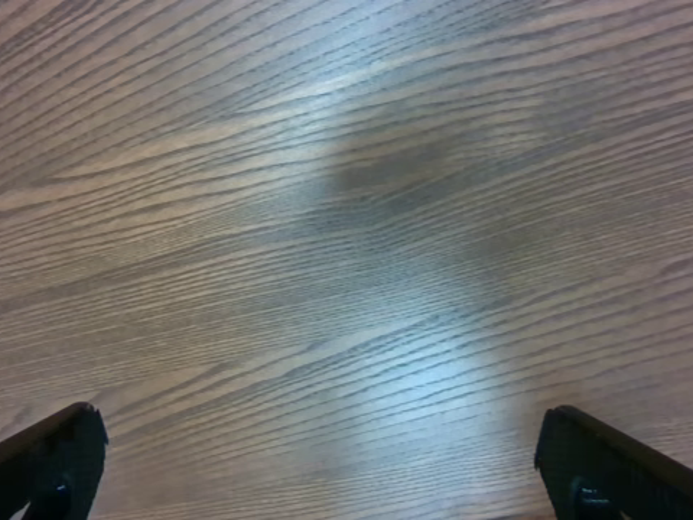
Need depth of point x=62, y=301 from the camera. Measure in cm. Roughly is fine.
34 centimeters.
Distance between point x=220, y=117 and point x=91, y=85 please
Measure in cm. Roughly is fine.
8 centimeters.
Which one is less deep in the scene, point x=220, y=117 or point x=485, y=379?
Point x=220, y=117.
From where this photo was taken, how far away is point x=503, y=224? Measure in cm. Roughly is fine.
30 centimeters.
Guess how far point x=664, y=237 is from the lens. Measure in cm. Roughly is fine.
29 centimeters.
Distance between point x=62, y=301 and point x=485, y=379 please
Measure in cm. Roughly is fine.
31 centimeters.
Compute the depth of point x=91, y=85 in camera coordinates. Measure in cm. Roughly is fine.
28 centimeters.
